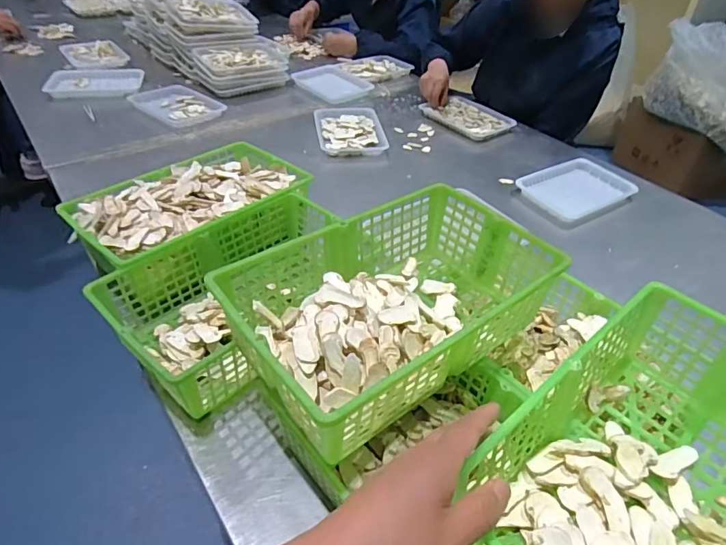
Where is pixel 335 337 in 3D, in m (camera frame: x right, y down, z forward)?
(-0.026, 0.064, 0.470)

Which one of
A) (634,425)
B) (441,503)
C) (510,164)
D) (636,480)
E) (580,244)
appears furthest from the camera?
(510,164)

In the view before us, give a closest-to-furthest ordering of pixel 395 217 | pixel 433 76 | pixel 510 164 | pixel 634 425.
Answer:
pixel 634 425 → pixel 395 217 → pixel 510 164 → pixel 433 76

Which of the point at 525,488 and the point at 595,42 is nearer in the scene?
the point at 525,488

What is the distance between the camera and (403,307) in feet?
1.74

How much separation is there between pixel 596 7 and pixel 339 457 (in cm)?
130.9

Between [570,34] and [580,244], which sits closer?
[580,244]

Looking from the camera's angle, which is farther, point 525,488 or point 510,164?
point 510,164

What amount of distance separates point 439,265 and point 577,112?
91.5cm

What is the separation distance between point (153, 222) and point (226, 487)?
40.0cm

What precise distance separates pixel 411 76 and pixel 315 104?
1.369 ft

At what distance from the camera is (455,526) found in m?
0.27

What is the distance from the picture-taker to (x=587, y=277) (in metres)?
0.83

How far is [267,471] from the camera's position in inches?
21.49

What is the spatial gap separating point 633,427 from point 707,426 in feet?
0.25

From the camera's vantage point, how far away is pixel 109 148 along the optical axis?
1.11 meters

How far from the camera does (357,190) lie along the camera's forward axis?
1.03m

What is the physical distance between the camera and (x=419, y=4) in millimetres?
1736

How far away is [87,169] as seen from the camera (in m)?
1.04

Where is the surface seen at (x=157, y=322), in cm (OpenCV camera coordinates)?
(-29.2, 7.2, 70.2)

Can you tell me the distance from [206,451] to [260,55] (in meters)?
1.22

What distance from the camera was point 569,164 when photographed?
1.11 metres

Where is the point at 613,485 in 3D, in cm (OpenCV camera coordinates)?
(21.5, 18.3, 40.1)
